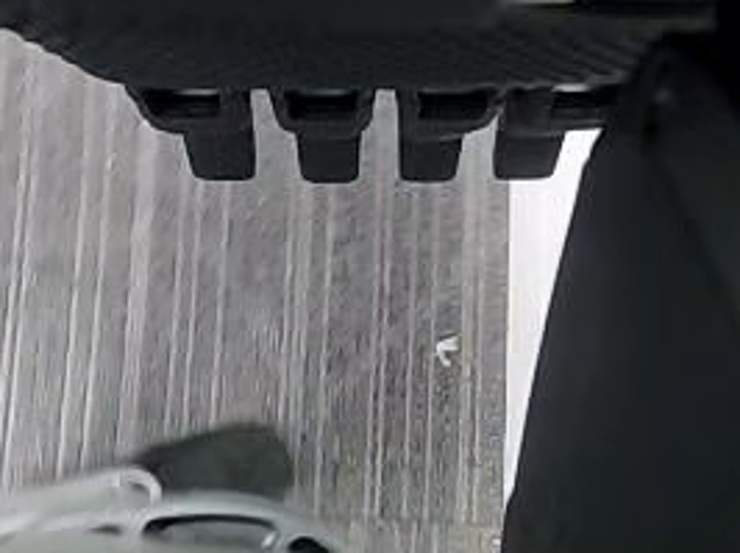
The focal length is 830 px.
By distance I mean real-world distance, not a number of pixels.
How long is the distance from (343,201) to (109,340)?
19.2cm

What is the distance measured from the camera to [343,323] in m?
0.59

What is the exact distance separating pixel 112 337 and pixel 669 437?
563 mm

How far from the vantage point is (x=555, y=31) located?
0.06 m

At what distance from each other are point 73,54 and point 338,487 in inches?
20.74

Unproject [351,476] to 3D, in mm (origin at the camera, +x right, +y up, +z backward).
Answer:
(-13, -141, -578)

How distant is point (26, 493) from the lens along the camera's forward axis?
556mm

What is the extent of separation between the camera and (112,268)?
58.3 cm

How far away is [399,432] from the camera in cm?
58.5

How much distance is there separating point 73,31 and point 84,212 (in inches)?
21.48

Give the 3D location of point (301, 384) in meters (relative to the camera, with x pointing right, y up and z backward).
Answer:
(-0.048, -0.077, -0.583)

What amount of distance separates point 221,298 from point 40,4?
528 millimetres

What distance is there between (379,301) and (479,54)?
1.729ft

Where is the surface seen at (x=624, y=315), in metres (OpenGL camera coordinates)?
(0.016, -0.003, -0.054)

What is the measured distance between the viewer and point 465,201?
611 millimetres

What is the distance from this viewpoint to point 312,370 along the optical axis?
0.58 metres

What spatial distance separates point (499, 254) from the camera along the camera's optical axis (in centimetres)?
60.8

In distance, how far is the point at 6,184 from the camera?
0.59m
